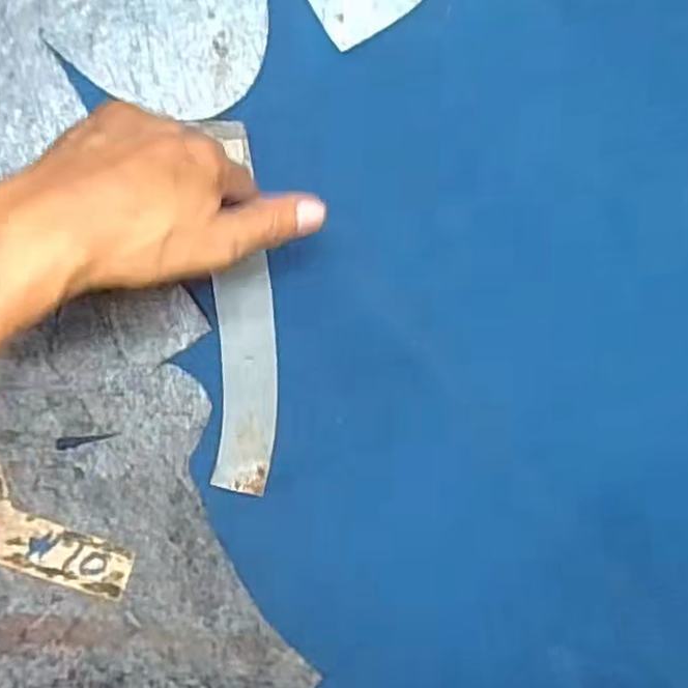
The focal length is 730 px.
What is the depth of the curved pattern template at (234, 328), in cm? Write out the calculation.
Opposite edges: (227, 120), (248, 495)
Physical size ~ 21.5 cm
Size in the image = sqrt((248 - 227)**2 + (495 - 120)**2) = 376 px
Depth = focal length * physical size / size in the image = 730 * 21.5 / 376 = 41.7 cm
